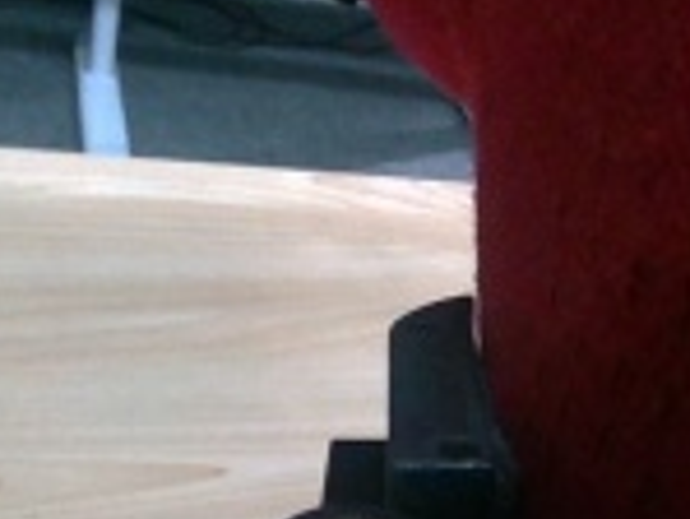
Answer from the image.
Which lies at the greater depth: the point at [275, 108] or the point at [303, 354]? Tell me briefly. My answer is the point at [275, 108].
How far is it from the point at [303, 354] over to the point at [511, 294]? Answer in centimeters. Tell me briefly. Roughly 31.5 centimeters in a straight line.
Check: the point at [11, 349] nearer than 15 centimeters to camera? (yes/no) no
How far does the camera sit from the point at [456, 386]? Answer in centimeters. Tell me briefly. It's about 9.4 centimeters away.
What's the camera's distance to the point at [354, 99]? Answer in centimeters. Tell me briefly. Estimated at 190.7 centimeters.
Need to know the nearer one: the point at [85, 488] or the point at [511, 294]. Tell me briefly. The point at [511, 294], I think.
